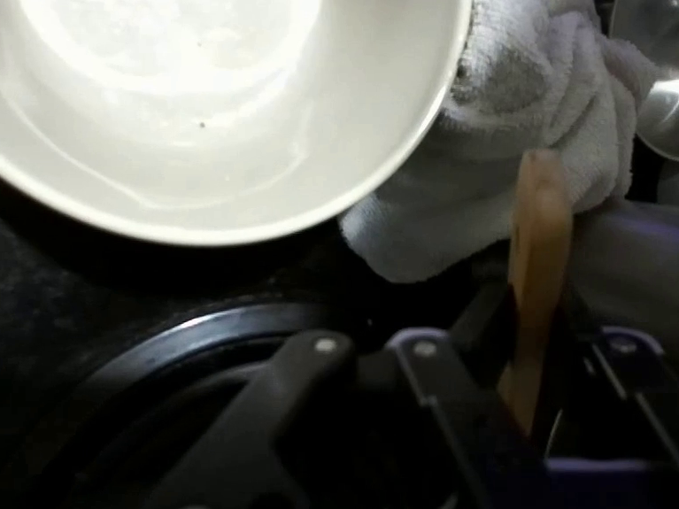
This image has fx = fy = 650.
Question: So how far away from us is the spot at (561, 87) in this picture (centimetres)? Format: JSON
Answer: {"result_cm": 20.9}

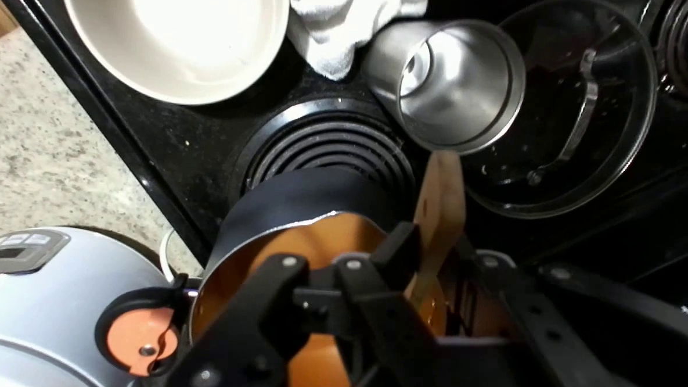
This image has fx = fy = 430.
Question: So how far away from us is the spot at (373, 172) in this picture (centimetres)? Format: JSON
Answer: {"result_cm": 46.9}

